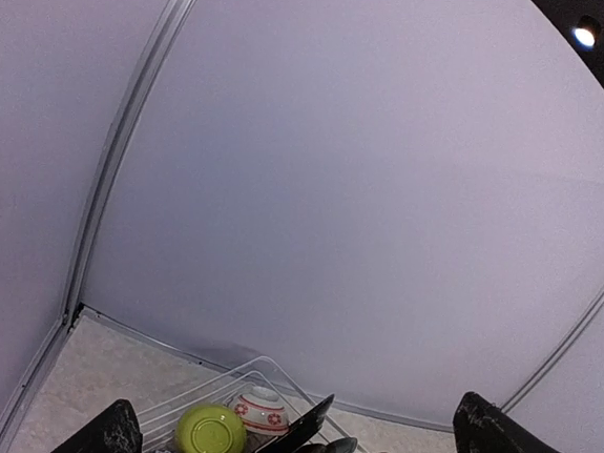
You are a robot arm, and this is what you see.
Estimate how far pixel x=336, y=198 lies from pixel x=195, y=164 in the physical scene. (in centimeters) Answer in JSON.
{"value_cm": 23.1}
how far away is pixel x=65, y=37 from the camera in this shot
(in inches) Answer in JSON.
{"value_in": 9.1}
